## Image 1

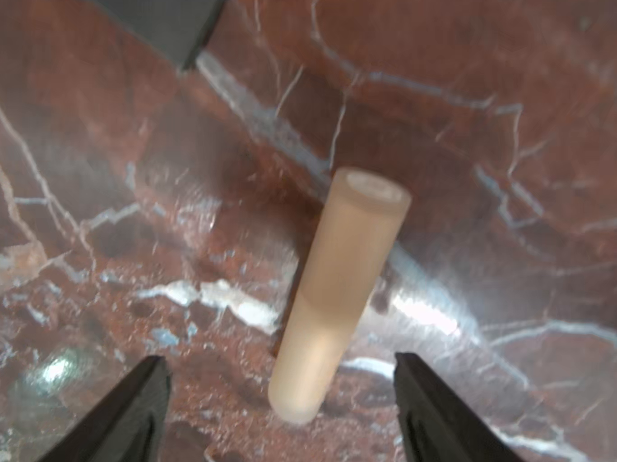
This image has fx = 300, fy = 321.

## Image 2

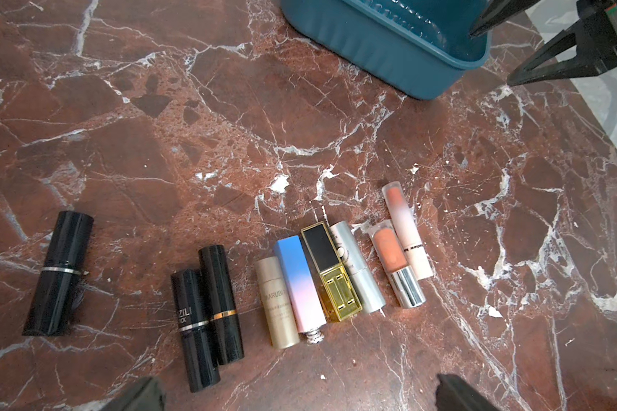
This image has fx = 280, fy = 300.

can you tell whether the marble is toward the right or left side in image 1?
Left.
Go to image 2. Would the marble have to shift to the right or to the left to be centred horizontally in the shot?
Right.
